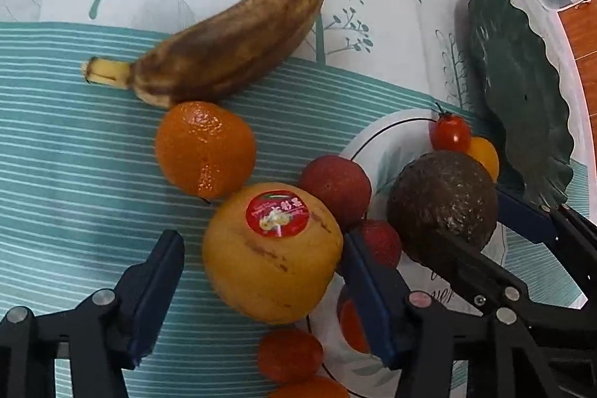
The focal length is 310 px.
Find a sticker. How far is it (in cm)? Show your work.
Pixel: (278, 213)
Edges: (245, 213), (309, 213)
Apparent size = 309 − 245 = 64 px
True size ≈ 2.0 cm
Distance from the camera = focal length × true size ÷ apparent size = 310 × 2.0 ÷ 64 = 9.7 cm
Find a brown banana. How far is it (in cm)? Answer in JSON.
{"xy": [221, 54], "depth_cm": 12.0}
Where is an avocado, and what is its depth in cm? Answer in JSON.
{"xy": [444, 190], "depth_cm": 12.3}
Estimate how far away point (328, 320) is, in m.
0.147
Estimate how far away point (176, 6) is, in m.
0.150
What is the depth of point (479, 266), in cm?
9.4
